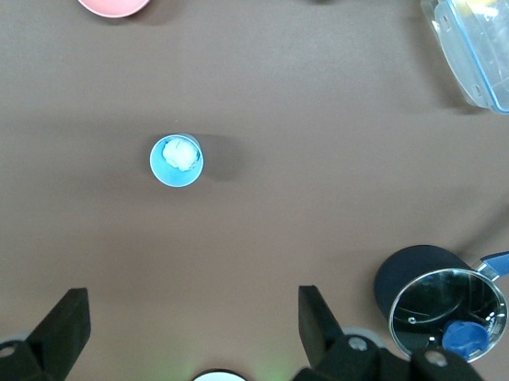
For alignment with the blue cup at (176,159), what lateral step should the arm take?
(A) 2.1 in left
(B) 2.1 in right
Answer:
A
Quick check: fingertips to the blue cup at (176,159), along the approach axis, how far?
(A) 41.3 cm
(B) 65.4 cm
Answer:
A
